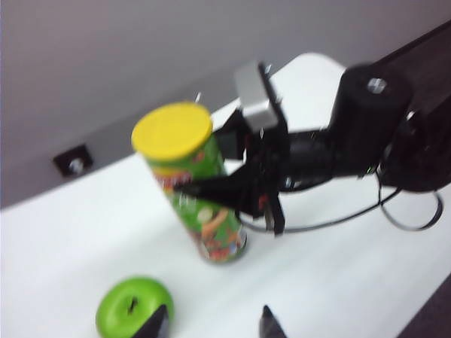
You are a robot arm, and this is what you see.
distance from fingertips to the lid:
21.9 centimetres
